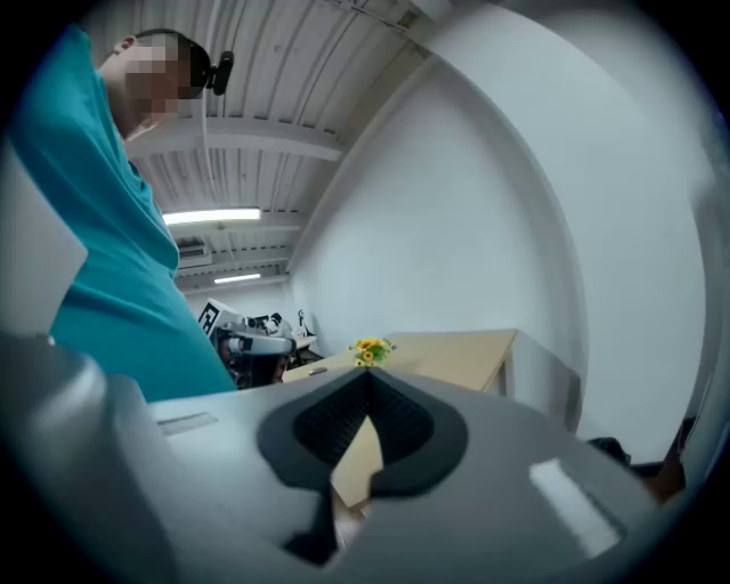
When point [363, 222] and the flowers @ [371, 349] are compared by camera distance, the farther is point [363, 222].
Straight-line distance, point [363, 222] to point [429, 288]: 0.94m.
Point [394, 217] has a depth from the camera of 1.32m.
